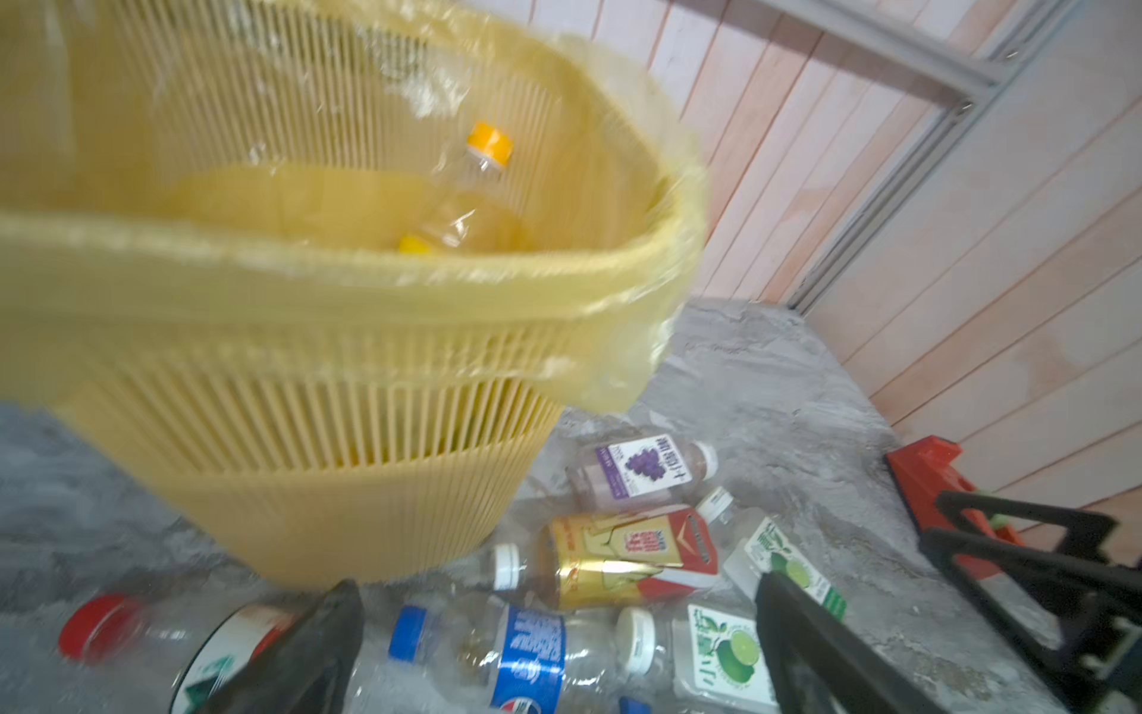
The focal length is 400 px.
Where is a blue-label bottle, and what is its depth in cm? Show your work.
Pixel: (525, 655)
Endpoints: (392, 638), (627, 672)
Size in pixels = sqrt((627 - 392)^2 + (672 - 638)^2) = 237 px
Real size: about 16.0 cm
Depth = focal length * real size / size in pixels = 400 * 16.0 / 237 = 27.0 cm
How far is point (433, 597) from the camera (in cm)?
31.5
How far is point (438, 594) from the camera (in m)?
0.317
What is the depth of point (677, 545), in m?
0.327
